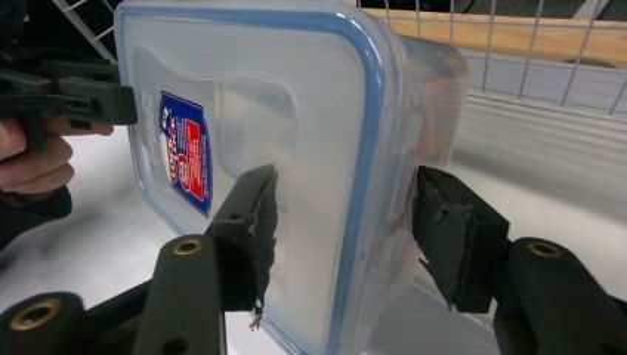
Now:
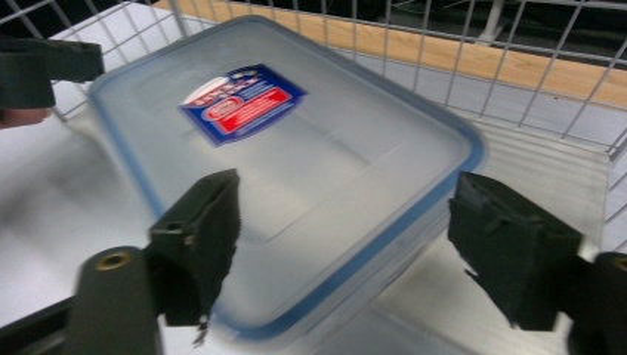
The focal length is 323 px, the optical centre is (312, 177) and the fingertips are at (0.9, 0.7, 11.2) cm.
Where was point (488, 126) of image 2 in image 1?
[571, 115]
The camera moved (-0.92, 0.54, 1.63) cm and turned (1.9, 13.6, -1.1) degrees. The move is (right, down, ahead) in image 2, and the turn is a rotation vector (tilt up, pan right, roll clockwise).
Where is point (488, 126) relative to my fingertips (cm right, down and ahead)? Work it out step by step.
Match in image 1: (571, 115)
Lens distortion: small
With the camera's turn undone = (571, 115) rotated by (-1.9, -13.6, 1.1) degrees = (463, 137)
Parallax in x = 463 − 488 = -25 px
Pixels from centre = 463 − 312 = 151 px
Depth = (focal length × move right − pixels from centre × move ahead) / parallax = (323 × (-0.92) − 151 × 1.63) / (-25) = (-297.16 − 246.13) / (-25) = -543.29 / (-25) = 21.7 cm
Right of the camera = (x − centre x) × depth / focal length = (488 − 312) × 21.7 / 323 = 11.8 cm
Down from the camera = (y − centre y) × depth / focal length = (126 − 177) × 21.7 / 323 = -3.4 cm
Offset = (right, down, depth) − fingertips = (11.8, -3.4, 21.7) − (0.9, 0.7, 11.2) = (10.9, -4.1, 10.5) cm
Between the fingers? no
